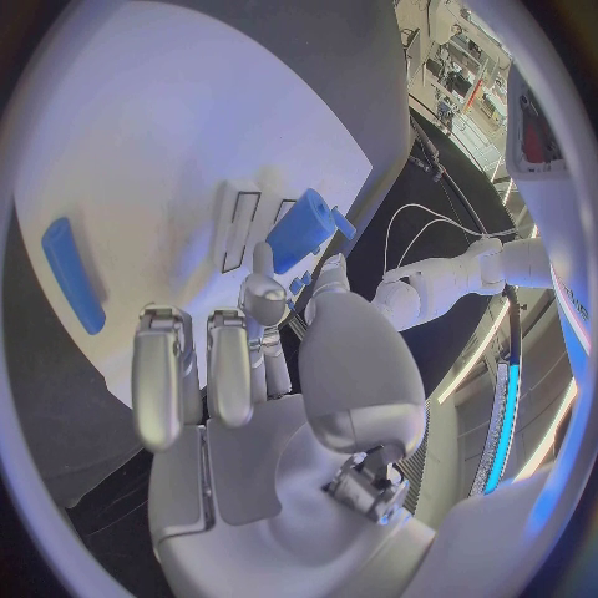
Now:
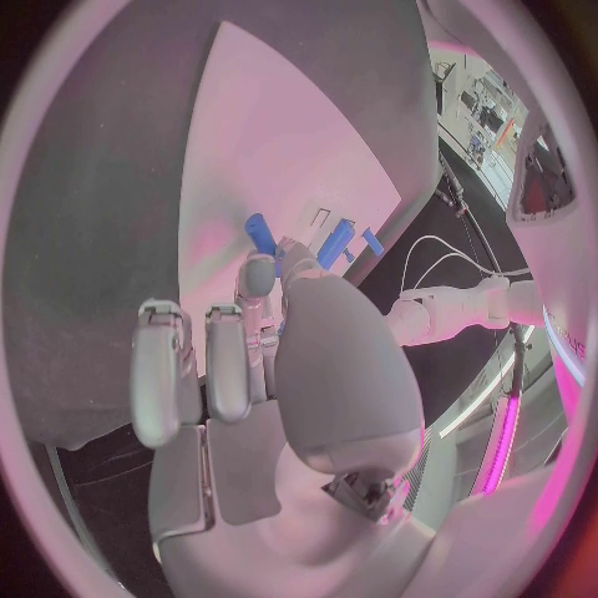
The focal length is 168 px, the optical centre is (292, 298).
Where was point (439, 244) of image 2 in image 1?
[420, 212]
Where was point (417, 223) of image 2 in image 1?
[392, 195]
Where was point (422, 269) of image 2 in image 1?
[405, 243]
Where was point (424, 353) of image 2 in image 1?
[414, 332]
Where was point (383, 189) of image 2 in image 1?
[347, 159]
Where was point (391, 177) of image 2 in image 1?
[357, 142]
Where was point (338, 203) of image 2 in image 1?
[282, 185]
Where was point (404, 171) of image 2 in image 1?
[372, 134]
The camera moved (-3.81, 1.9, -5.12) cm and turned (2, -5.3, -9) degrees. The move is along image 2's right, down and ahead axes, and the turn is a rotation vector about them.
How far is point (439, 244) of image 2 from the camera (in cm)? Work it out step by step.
Match in image 1: (420, 212)
Lens distortion: too large to triangulate
Estimated depth ≈ 55.4 cm
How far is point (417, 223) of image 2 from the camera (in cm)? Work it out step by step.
Match in image 1: (392, 195)
Lens distortion: too large to triangulate
Estimated depth ≈ 59.8 cm
